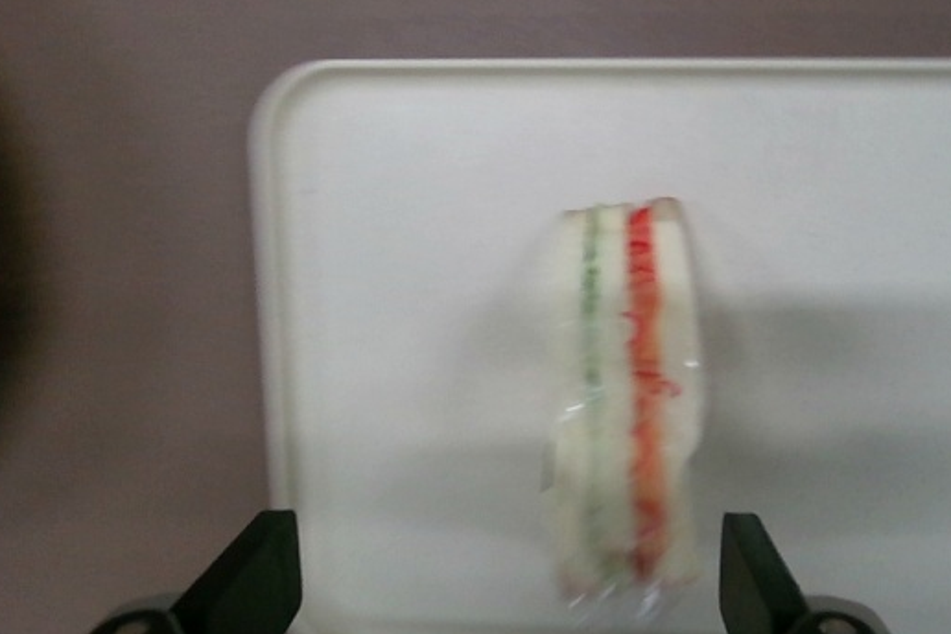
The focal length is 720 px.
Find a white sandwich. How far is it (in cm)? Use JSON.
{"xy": [623, 404], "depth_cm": 25.2}
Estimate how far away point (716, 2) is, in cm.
27.2
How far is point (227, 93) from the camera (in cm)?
29.3
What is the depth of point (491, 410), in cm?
30.4
